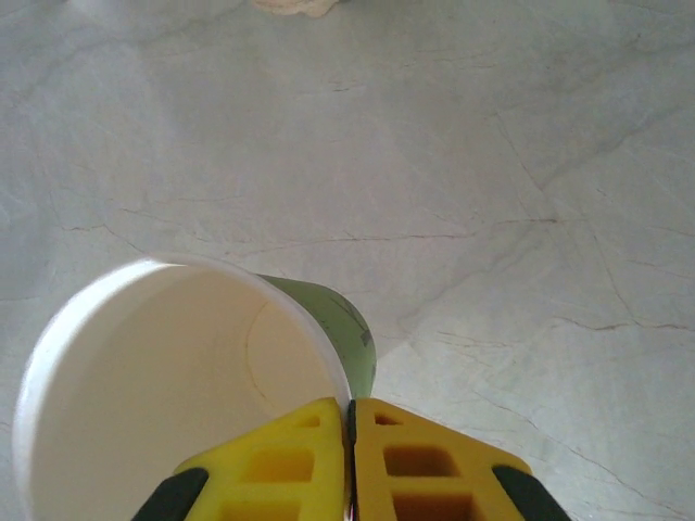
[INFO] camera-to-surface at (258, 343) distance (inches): 6.5
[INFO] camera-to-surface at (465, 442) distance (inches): 2.8
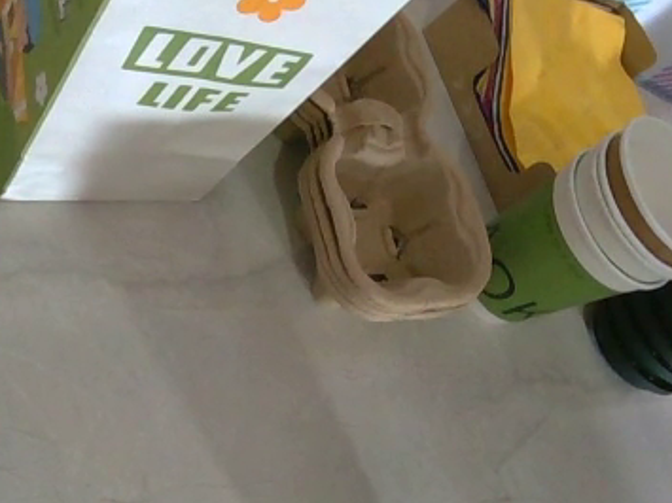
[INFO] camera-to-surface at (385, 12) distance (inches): 11.3
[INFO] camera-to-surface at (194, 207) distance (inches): 15.9
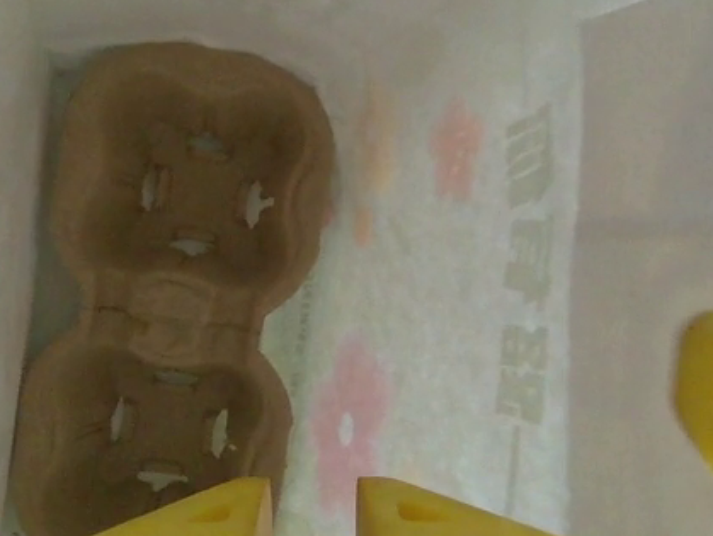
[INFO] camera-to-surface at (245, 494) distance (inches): 3.3
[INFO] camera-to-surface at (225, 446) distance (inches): 11.5
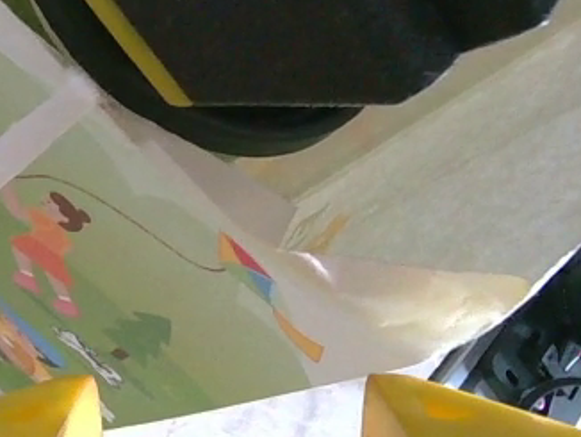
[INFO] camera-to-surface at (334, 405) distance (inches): 15.2
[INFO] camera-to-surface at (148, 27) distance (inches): 3.3
